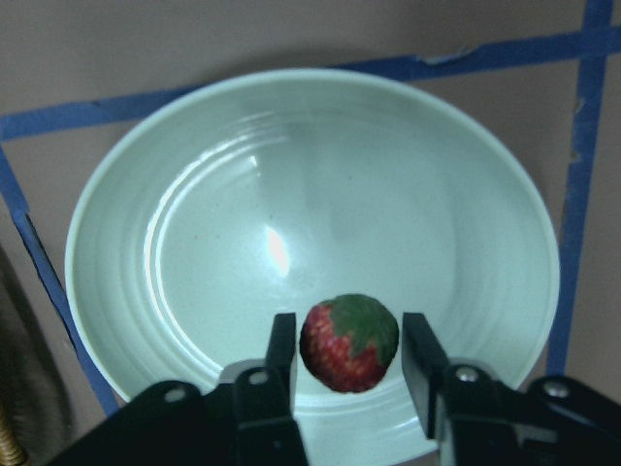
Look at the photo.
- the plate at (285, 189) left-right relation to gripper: left
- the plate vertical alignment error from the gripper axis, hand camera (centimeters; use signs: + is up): +4.9
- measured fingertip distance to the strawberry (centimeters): 1.6
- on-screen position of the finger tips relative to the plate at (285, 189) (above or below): below
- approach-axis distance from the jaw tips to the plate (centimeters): 3.7
